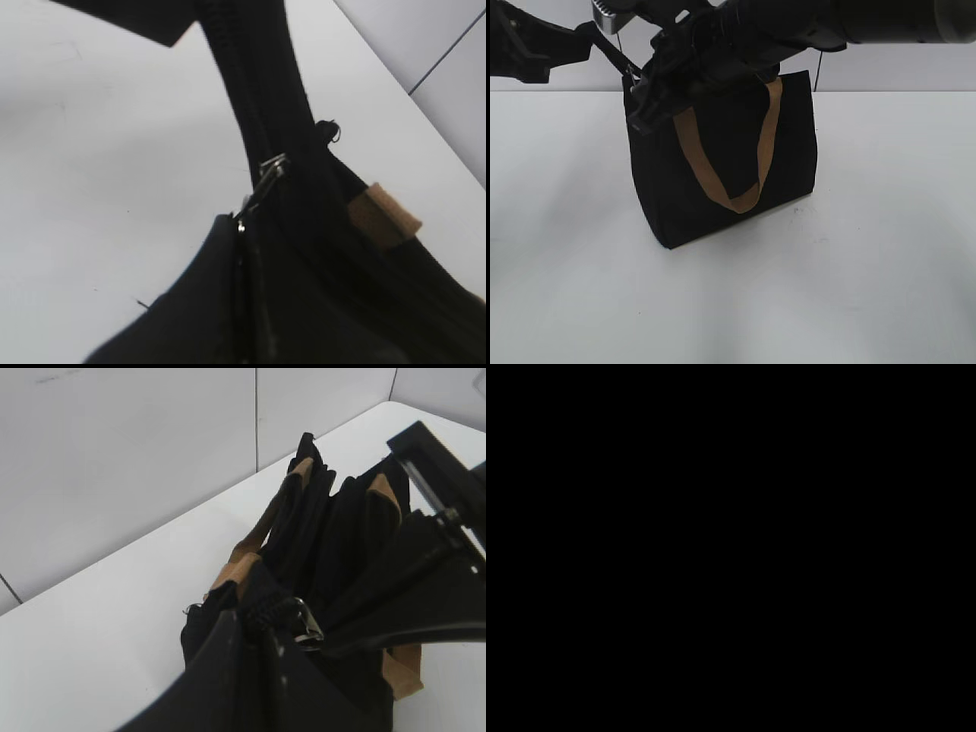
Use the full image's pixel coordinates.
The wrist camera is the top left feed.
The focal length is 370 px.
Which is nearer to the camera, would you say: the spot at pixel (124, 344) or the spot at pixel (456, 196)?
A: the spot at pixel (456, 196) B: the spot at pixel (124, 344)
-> B: the spot at pixel (124, 344)
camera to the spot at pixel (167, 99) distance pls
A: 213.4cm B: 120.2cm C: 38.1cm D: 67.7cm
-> C: 38.1cm
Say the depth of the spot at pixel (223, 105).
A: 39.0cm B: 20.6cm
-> A: 39.0cm
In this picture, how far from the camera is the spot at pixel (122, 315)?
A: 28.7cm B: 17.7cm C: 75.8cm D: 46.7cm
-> A: 28.7cm
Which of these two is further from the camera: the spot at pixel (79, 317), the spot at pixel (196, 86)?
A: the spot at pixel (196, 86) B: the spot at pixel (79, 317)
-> A: the spot at pixel (196, 86)
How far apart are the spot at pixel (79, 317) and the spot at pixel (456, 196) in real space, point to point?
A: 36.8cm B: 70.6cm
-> A: 36.8cm
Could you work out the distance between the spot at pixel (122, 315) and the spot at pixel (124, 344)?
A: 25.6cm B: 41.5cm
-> A: 25.6cm
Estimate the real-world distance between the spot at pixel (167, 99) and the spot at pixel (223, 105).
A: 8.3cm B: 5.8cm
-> B: 5.8cm
